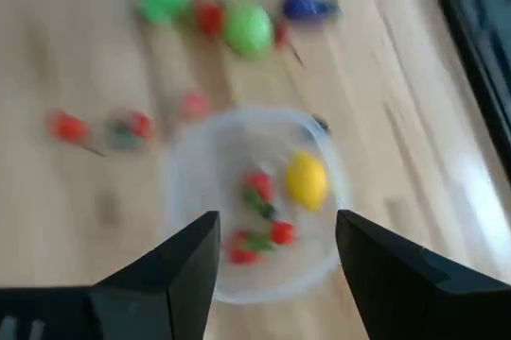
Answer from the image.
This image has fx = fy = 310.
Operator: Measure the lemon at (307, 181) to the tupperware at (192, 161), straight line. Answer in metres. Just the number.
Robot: 0.119
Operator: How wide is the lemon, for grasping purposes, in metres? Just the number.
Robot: 0.043
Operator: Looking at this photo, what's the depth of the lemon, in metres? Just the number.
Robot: 0.292
